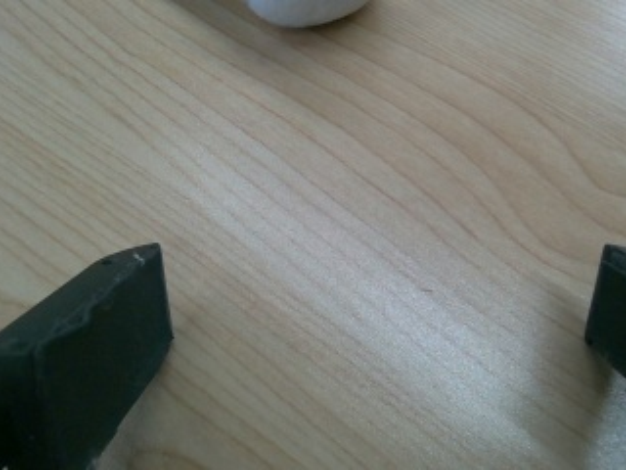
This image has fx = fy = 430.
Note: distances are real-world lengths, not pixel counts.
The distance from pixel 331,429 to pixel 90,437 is 4.5 cm.
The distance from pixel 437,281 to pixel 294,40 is 9.2 cm.
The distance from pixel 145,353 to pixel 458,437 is 6.4 cm.
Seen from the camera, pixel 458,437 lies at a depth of 8.6 cm.
